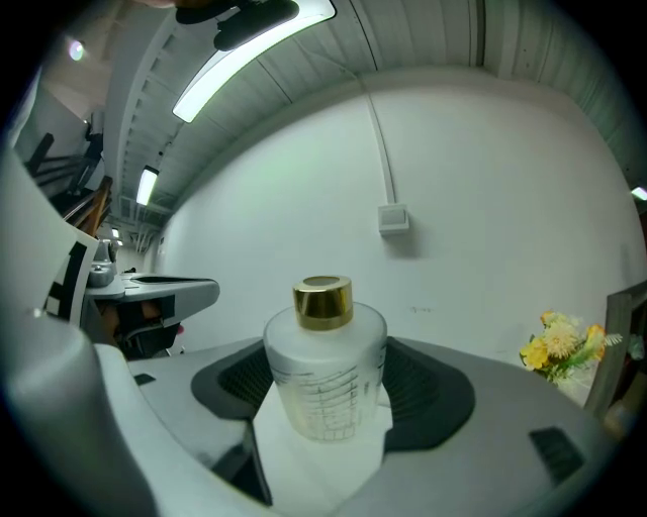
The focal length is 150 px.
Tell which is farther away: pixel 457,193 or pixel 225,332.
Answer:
pixel 225,332
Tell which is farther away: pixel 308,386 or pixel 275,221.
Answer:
pixel 275,221
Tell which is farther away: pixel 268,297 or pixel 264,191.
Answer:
pixel 264,191
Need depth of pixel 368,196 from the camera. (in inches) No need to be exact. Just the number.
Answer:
19
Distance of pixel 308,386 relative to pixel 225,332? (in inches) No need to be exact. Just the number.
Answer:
36
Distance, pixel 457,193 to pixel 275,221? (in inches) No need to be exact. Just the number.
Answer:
28
